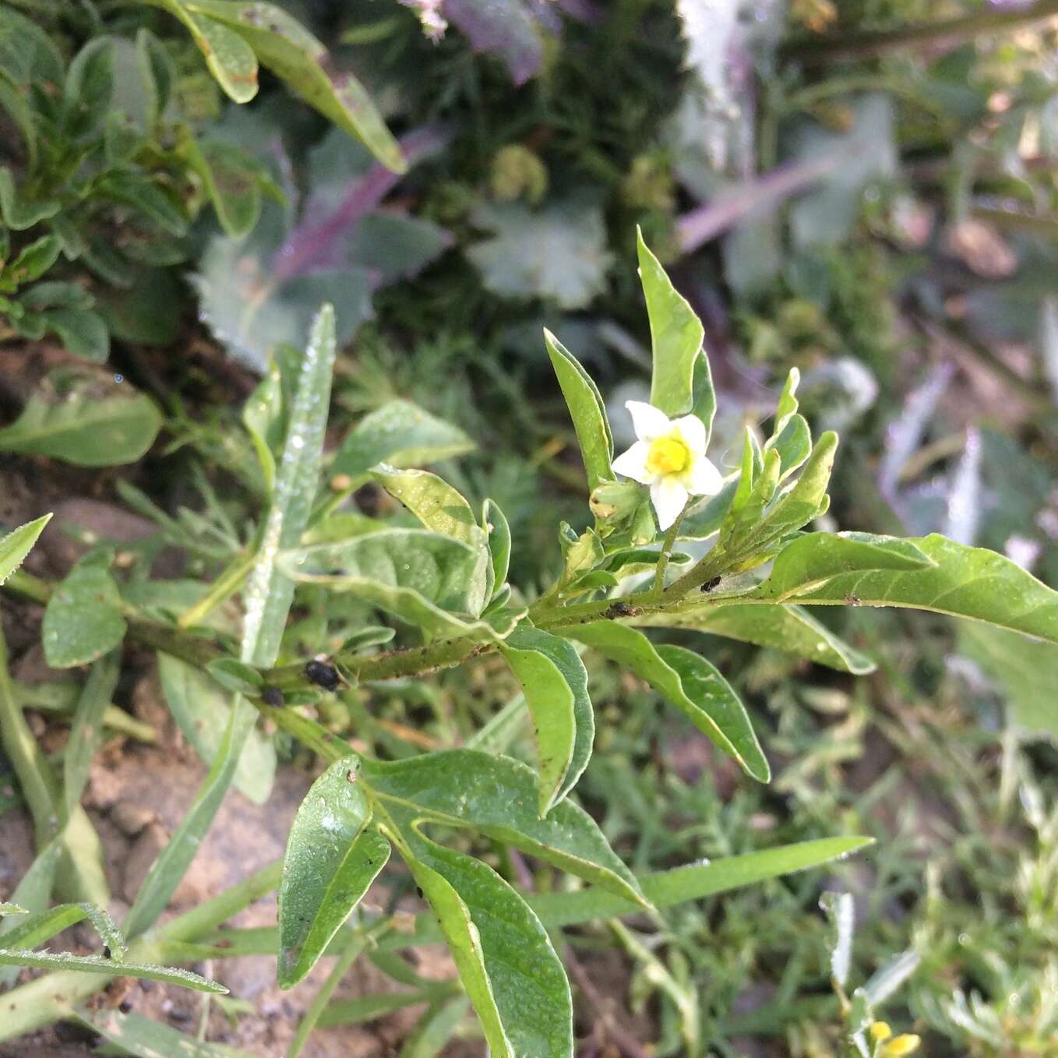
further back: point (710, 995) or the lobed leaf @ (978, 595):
Point (710, 995).
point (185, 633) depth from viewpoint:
9.9 in.
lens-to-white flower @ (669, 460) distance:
7.7 in.
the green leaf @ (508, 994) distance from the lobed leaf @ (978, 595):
2.6 in.
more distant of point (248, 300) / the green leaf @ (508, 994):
Point (248, 300).
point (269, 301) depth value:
11.6 in.
